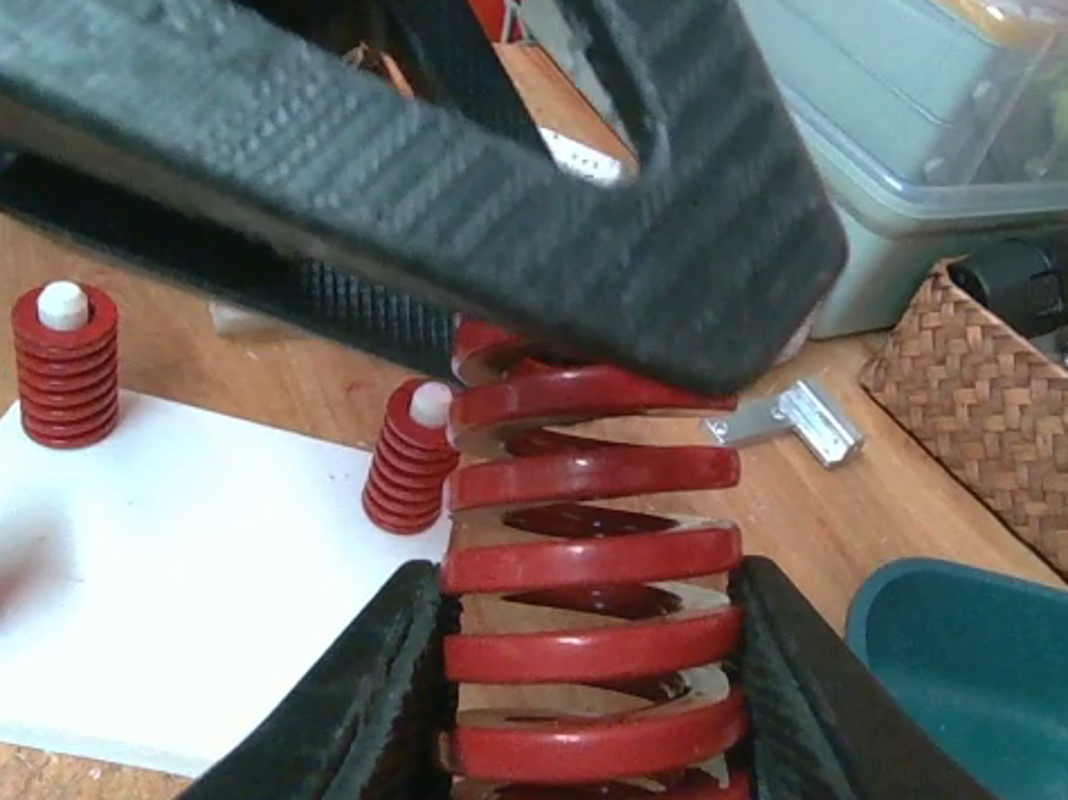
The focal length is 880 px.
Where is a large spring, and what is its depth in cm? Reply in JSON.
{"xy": [641, 774], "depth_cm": 7.1}
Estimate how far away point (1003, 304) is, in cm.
43.0
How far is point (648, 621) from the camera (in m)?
0.076
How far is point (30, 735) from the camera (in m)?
0.236
